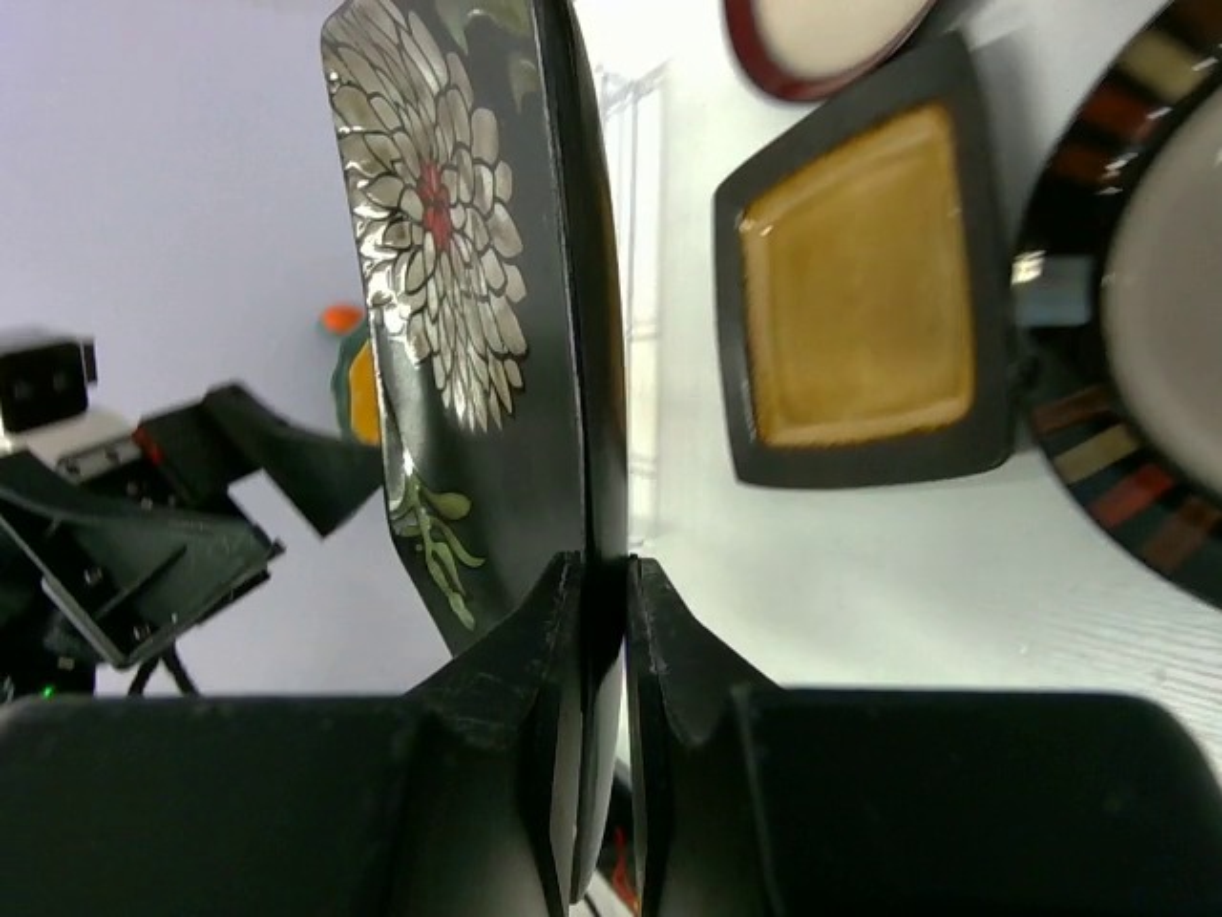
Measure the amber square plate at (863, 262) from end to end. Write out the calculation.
True size ≈ 19.9 cm
Opposite edges: (845, 90), (878, 484)
Apparent size = √((878 − 845)² + (484 − 90)²) = 395 px
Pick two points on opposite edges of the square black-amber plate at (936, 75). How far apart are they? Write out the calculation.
True size ≈ 19.8 cm
Opposite edges: (847, 89), (877, 483)
Apparent size = √((877 − 847)² + (483 − 89)²) = 395 px
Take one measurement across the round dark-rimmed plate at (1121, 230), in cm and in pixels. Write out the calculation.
True size ≈ 17.1 cm
Opposite edges: (1117, 56), (1117, 541)
Apparent size = 541 − 56 = 485 px
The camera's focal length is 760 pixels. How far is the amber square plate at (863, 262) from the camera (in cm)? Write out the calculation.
Distance = focal length × true size / apparent size = 760 × 19.9 / 395 = 38.3 cm
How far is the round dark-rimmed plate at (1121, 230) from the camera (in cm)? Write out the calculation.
Distance = focal length × true size / apparent size = 760 × 17.1 / 485 = 26.8 cm
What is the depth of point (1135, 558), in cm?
26.1
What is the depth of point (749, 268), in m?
0.462
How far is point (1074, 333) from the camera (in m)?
0.286
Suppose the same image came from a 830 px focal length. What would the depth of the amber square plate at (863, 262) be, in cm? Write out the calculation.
Distance = focal length × true size / apparent size = 830 × 19.9 / 395 = 41.8 cm
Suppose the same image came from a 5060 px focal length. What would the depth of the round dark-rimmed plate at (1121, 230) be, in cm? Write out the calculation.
Distance = focal length × true size / apparent size = 5060 × 17.1 / 485 = 178.4 cm
